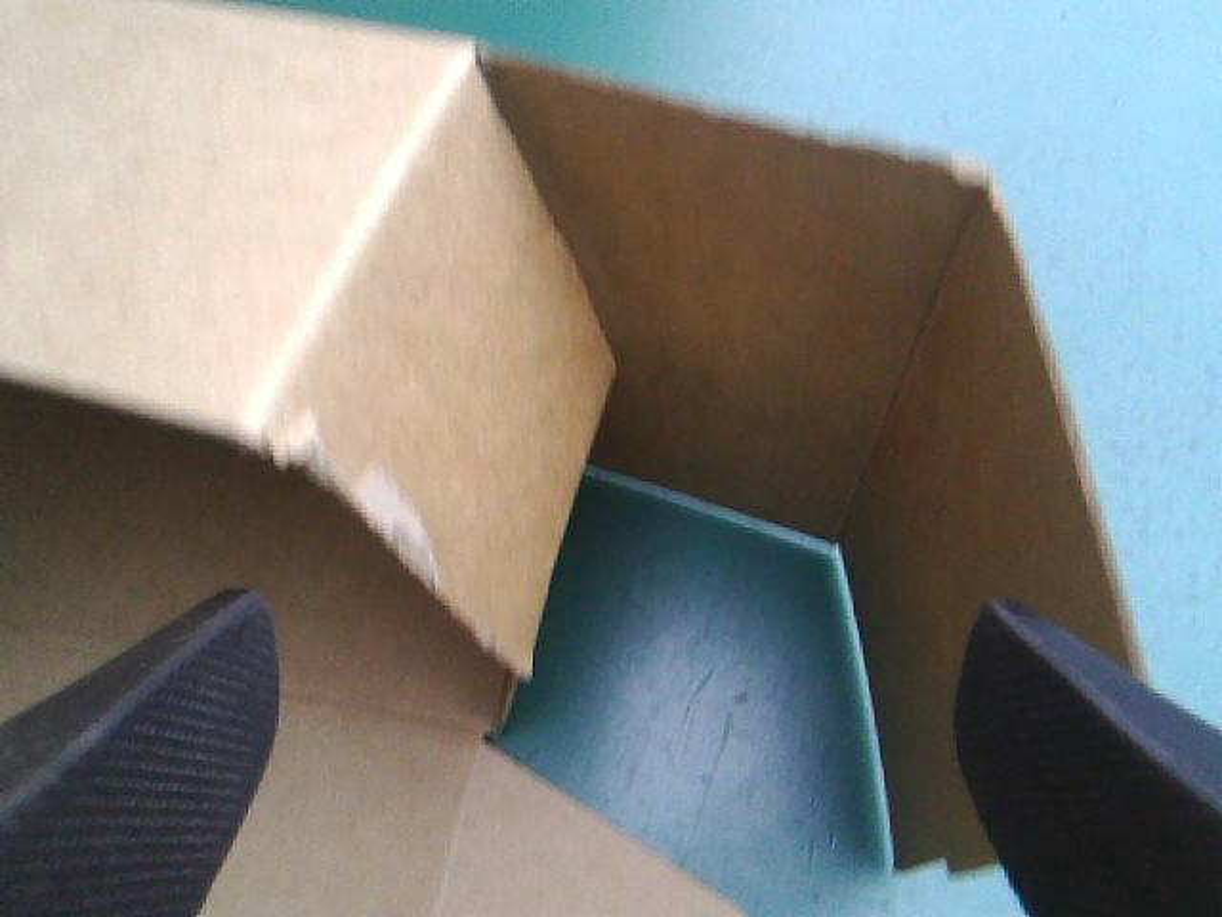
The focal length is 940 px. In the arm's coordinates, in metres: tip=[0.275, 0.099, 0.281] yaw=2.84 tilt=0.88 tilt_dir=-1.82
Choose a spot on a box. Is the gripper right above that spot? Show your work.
Box: pixel (333, 272)
Spot straight below the gripper: (642, 835)
Offset right in the picture ≈ -0.049 m
Offset up in the picture ≈ 0.066 m
Picture right, in the arm's axes = (cos(yaw), sin(yaw)) = (cos(2.84), sin(2.84)) = (-0.955, 0.297)
Picture up, in the arm's axes = (-sin(yaw), cos(yaw)) = (-0.297, -0.955)
Move = offset right × picture right + offset up × picture up = -0.049 × (-0.955, 0.297) + 0.066 × (-0.297, -0.955) = (0.027, -0.078) m
Target = tip + move = (0.275, 0.099) + (0.027, -0.078) = (0.302, 0.021) m
Length of the move = √(0.027² + (-0.078)²) = 0.083 m
Lined up (within 0.02 m)? 0.083 ≥ 0.02, so no
